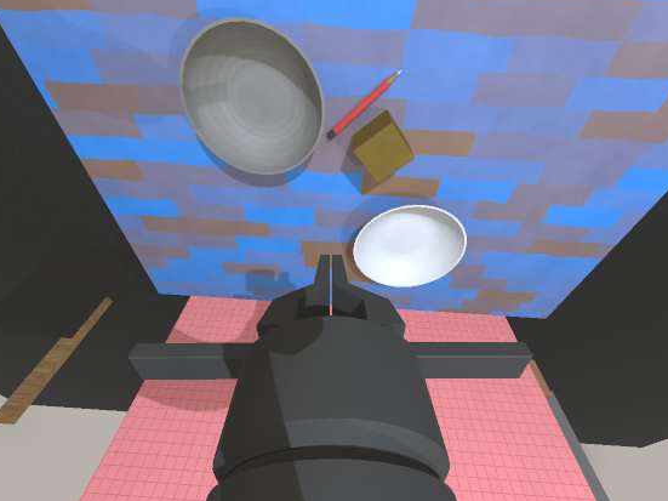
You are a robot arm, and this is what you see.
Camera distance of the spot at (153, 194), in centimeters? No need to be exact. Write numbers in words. Forty-one centimetres
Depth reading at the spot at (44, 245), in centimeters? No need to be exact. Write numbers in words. One hundred eighty-one centimetres
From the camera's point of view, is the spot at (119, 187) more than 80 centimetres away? No
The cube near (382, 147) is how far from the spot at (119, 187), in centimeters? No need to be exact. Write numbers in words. Thirty-nine centimetres
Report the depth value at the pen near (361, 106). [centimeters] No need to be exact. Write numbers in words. Thirty-one centimetres
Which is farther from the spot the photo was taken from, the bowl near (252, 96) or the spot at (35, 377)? The spot at (35, 377)
